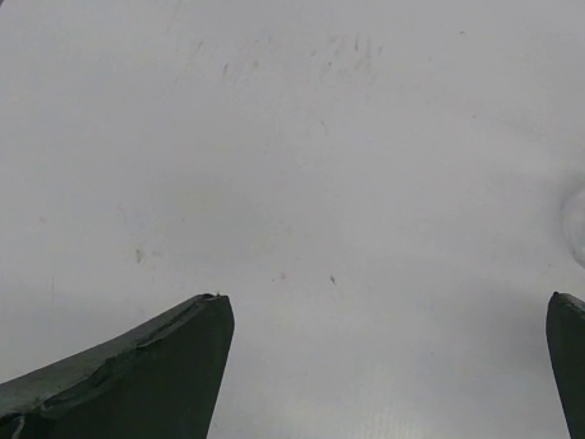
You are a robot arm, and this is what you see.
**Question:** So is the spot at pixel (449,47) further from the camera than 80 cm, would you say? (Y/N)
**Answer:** N.

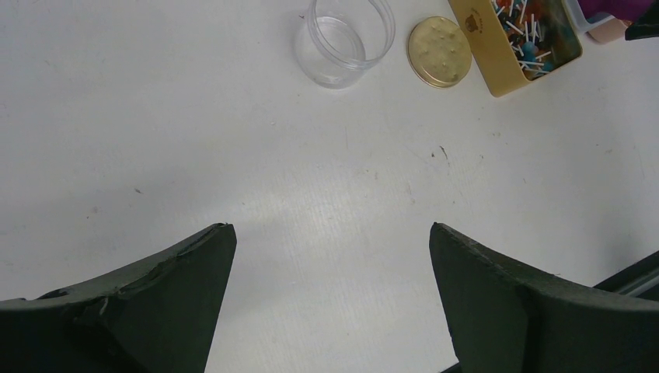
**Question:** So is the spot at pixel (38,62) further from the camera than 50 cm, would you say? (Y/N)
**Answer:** N.

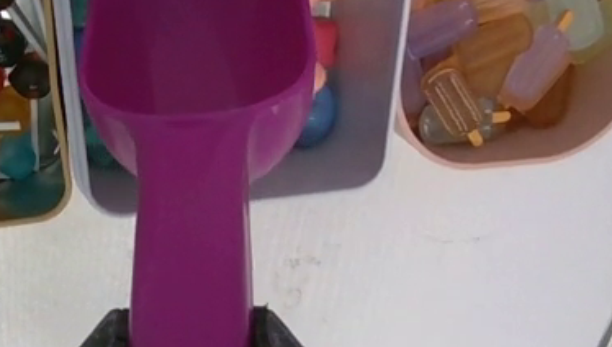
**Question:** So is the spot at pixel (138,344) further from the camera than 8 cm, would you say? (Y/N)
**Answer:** Y.

